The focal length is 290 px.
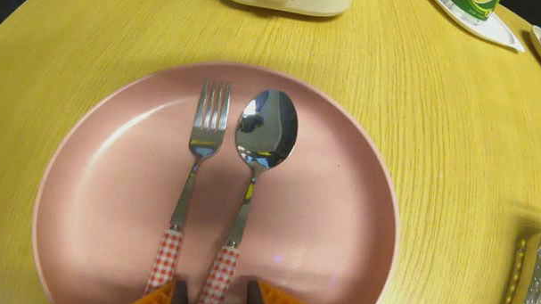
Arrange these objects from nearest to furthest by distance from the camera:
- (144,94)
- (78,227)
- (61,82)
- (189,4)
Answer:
1. (78,227)
2. (144,94)
3. (61,82)
4. (189,4)

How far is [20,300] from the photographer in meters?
0.124

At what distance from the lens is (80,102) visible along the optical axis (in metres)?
0.203

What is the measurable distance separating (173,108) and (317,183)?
0.109m

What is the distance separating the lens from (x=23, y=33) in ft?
0.854

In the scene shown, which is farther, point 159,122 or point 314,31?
point 314,31

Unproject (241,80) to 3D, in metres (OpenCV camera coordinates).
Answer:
(-0.017, -0.052, 0.180)

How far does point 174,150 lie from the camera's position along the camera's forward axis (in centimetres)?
17.6

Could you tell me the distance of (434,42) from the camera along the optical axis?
25.5 centimetres

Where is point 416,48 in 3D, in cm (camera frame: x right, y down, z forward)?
(14.8, -11.8, 24.7)

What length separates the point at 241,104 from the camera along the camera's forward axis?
18.7 cm

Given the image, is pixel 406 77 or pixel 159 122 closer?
pixel 159 122

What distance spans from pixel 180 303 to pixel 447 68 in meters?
0.305

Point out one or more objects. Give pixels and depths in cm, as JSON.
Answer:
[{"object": "pink plate", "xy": [107, 199], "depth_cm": 16.0}, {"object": "spoon", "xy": [250, 172], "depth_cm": 17.3}, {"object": "fork", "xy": [194, 172], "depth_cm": 16.9}]

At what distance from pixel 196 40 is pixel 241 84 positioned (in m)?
0.095

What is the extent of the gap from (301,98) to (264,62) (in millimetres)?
70

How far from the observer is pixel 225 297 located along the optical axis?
137mm

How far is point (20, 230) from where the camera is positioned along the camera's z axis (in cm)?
15.0
